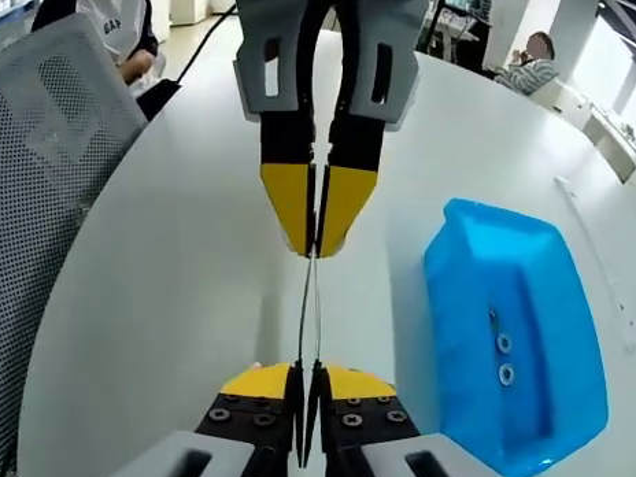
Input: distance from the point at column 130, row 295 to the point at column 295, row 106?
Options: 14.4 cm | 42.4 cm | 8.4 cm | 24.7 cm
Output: 14.4 cm
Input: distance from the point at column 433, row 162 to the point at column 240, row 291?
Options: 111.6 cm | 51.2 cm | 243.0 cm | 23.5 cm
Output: 23.5 cm
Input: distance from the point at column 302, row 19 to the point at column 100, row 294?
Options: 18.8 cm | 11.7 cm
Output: 18.8 cm
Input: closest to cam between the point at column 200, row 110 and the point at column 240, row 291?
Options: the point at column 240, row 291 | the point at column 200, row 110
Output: the point at column 240, row 291
